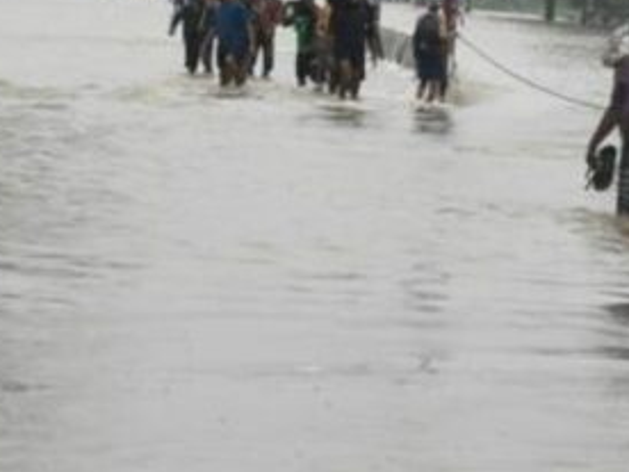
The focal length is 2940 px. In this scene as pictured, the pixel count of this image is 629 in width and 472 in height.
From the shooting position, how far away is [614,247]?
1788 centimetres

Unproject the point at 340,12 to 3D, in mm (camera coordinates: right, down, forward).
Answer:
(336, -2868, 37713)

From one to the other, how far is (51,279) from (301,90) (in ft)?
84.1

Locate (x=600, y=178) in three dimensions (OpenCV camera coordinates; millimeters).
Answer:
(1930, -384, 19764)

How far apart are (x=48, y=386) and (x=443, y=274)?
5278 millimetres

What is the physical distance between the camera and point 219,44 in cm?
4015

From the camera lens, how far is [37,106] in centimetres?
3216

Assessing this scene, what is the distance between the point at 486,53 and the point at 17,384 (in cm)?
6087

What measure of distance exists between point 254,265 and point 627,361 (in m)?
4.07

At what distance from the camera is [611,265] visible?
54.9ft

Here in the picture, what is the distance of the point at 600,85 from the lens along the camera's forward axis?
2084 inches

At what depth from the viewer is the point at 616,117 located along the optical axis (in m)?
19.2

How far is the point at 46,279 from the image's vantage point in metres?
14.7

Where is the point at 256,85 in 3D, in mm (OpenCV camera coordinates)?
(-810, -2100, 41076)

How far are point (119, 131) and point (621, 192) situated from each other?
9.53 m

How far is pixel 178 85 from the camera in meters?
39.4

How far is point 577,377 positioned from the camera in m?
11.6

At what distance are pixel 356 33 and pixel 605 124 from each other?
62.7 ft
